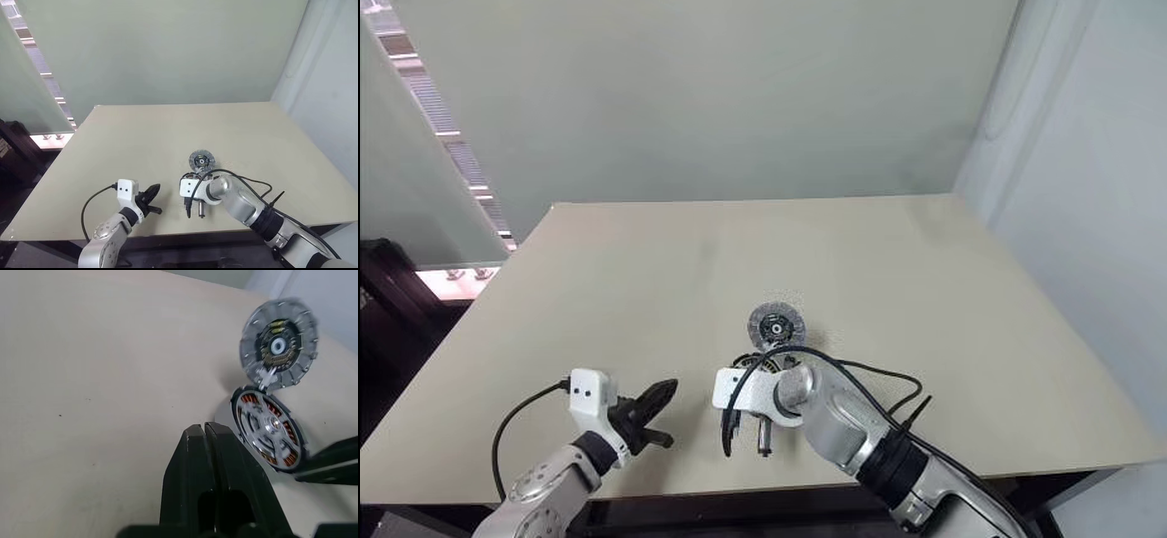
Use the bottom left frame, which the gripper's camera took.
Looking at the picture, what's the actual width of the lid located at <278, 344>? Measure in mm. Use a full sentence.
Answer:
The estimated width of the lid located at <278, 344> is 72 mm.
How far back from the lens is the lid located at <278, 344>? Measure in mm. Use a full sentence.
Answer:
Looking through the camera, the lid located at <278, 344> is about 215 mm away.
